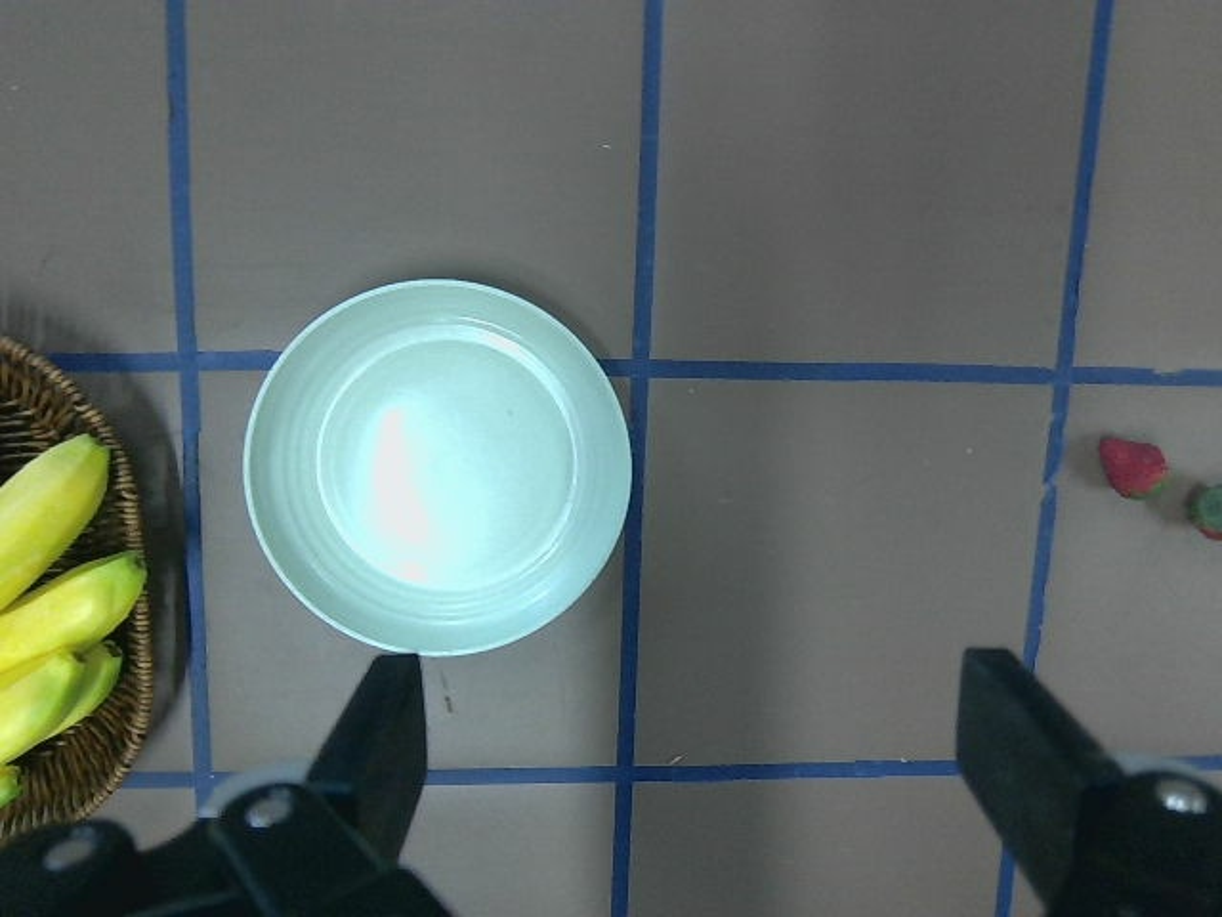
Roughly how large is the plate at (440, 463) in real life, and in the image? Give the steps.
Physical size: about 20.0 cm
Edges: (246, 484), (628, 450)
Apparent size = sqrt((628 - 246)^2 + (484 - 450)^2) = 384 px
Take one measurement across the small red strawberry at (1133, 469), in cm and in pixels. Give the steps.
Physical size: about 3.1 cm
Edges: (1133, 442), (1133, 497)
Apparent size = 497 - 442 = 55 px
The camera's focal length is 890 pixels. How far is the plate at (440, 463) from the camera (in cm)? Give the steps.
Distance = focal length * physical size / apparent size = 890 * 20.0 / 384 = 46.4 cm
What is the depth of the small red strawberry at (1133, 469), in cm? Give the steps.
Distance = focal length * physical size / apparent size = 890 * 3.1 / 55 = 50.2 cm
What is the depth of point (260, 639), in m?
0.493
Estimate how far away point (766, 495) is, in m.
0.510
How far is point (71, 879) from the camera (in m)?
0.089
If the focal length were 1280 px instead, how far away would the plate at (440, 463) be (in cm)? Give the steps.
Distance = focal length * physical size / apparent size = 1280 * 20.0 / 384 = 66.7 cm
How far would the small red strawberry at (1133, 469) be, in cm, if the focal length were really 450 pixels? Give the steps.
Distance = focal length * physical size / apparent size = 450 * 3.1 / 55 = 25.4 cm
